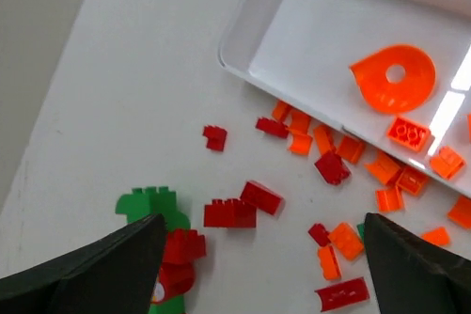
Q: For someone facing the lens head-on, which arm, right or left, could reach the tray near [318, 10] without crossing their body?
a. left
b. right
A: a
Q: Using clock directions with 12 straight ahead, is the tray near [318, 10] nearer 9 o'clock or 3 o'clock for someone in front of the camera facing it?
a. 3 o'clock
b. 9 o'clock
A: b
